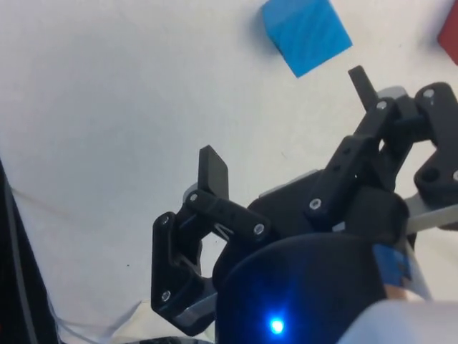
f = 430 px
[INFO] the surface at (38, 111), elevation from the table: 0.0 centimeters
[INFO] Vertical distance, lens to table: 37.0 centimeters
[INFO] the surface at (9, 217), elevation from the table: 2.4 centimeters
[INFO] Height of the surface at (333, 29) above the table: 5.3 centimeters
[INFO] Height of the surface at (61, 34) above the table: 0.0 centimeters
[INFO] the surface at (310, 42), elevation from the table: 5.3 centimeters
